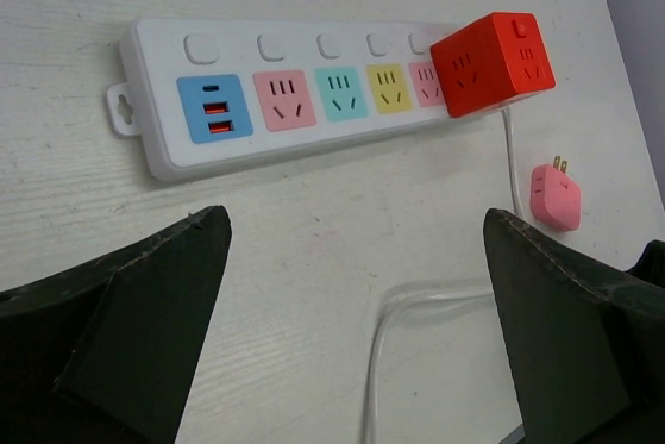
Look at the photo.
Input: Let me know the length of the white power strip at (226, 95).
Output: 222 millimetres.
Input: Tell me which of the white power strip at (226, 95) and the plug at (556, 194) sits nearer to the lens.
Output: The white power strip.
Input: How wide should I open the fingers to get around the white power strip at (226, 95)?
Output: 81 millimetres.
